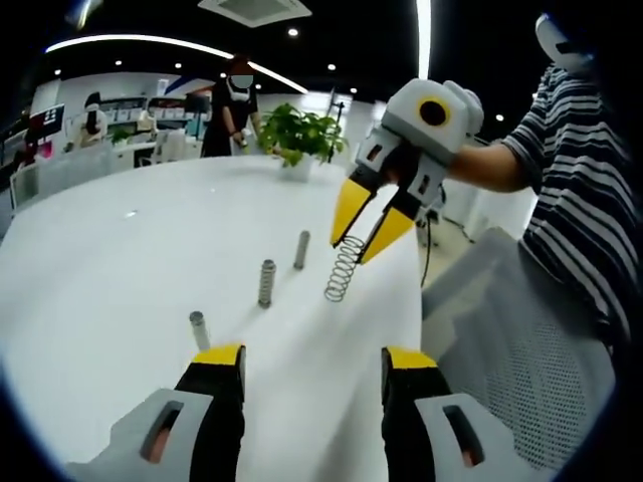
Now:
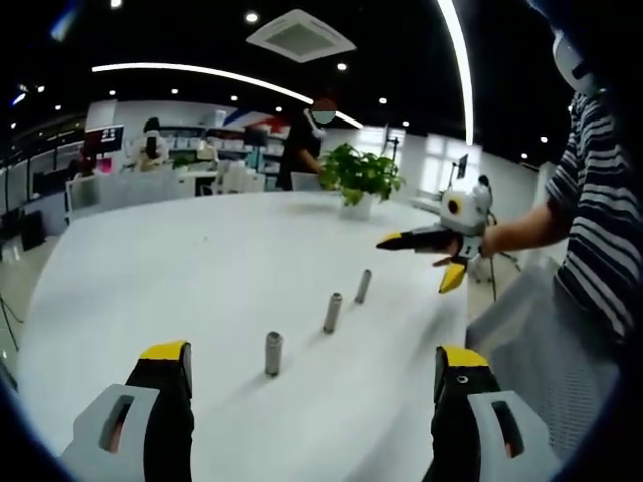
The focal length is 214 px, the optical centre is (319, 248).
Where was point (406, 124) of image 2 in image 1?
[354, 91]
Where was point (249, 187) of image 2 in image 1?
[187, 155]
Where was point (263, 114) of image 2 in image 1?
[206, 81]
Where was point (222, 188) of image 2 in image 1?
[161, 159]
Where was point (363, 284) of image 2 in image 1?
[301, 248]
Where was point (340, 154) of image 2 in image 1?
[280, 114]
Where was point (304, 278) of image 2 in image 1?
[238, 245]
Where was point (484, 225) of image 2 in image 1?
moved
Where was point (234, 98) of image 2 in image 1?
[178, 66]
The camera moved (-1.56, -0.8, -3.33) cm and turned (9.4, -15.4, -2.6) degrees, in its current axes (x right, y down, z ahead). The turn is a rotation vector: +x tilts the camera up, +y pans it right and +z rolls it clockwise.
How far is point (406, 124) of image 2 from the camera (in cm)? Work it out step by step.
Match in image 1: (354, 91)
Lens distortion: too large to triangulate
Depth ≈ 409.0 cm
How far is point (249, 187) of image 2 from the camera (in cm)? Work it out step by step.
Match in image 1: (187, 155)
Lens distortion: too large to triangulate
Depth ≈ 288.6 cm
